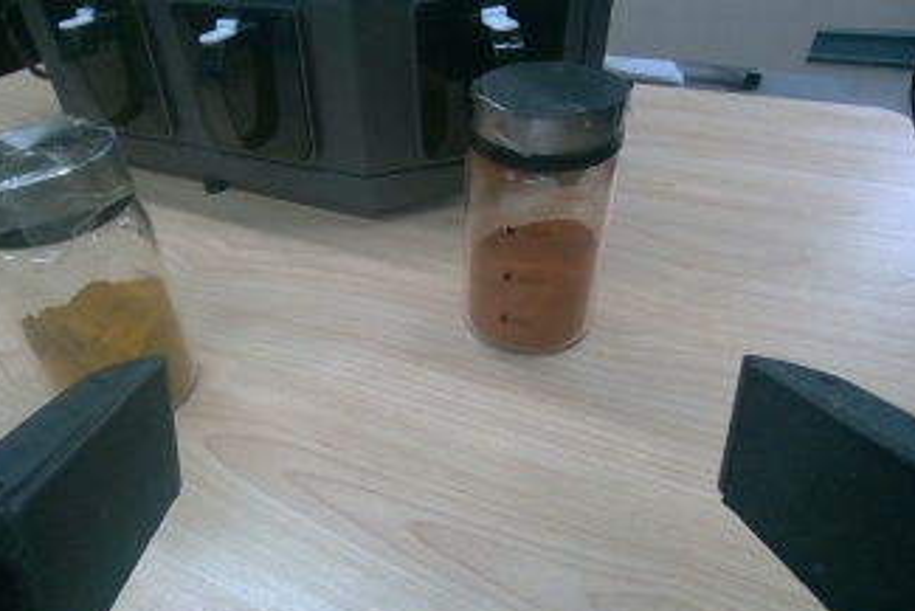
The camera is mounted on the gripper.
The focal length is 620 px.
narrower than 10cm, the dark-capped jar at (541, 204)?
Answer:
yes
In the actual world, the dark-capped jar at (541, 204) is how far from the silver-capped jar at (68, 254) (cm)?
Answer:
16.0cm
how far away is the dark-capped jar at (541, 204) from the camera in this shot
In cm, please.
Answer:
21.7cm
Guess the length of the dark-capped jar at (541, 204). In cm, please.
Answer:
11.3cm
